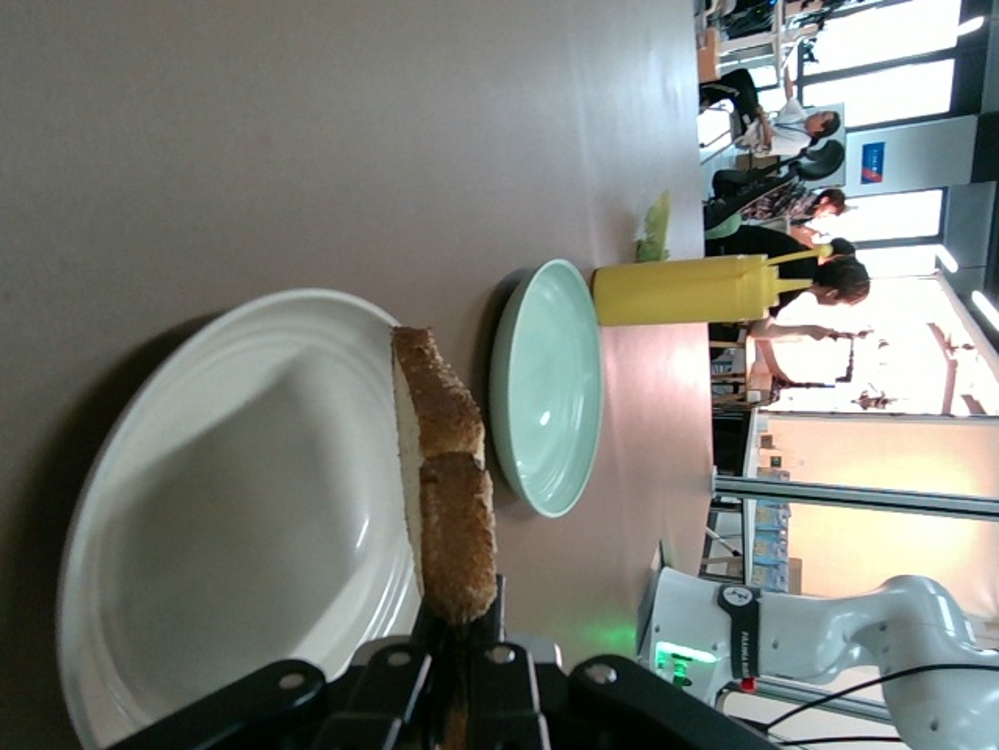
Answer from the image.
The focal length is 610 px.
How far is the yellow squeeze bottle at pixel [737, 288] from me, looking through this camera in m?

About 0.566 m.

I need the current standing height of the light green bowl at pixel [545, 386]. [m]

About 0.025 m.

